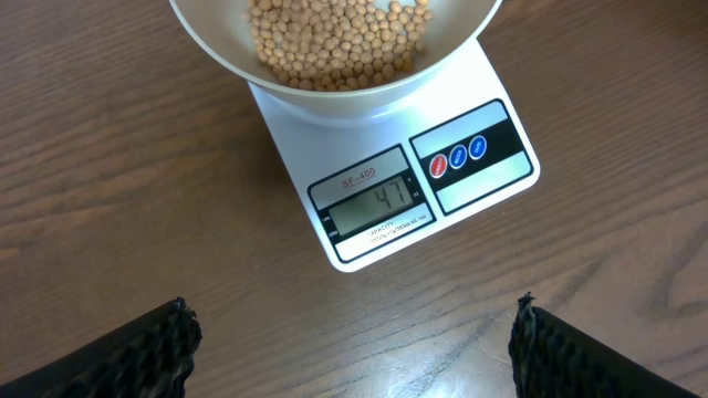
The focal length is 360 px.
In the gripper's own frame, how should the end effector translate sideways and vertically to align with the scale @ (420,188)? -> right by 0.042 meters, down by 0.024 meters
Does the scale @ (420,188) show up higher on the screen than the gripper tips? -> yes
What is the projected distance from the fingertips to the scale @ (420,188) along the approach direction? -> about 0.141 meters
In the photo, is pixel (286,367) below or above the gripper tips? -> below
